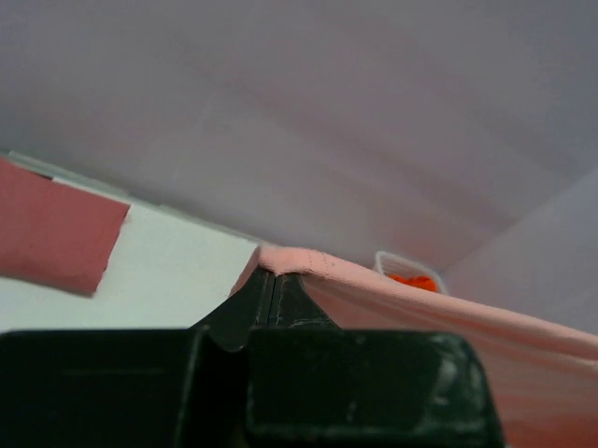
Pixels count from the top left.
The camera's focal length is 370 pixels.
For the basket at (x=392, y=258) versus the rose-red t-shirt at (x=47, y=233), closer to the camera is the rose-red t-shirt.
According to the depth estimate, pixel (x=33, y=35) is 0.575 m from the camera.
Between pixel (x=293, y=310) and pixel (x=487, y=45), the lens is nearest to pixel (x=293, y=310).
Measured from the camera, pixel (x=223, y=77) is 0.640 m away.
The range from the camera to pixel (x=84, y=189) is 0.768 m.
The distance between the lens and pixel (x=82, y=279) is 0.613 m.
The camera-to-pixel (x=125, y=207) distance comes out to 0.736 m.
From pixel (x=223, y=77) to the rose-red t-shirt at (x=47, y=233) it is 0.406 m.
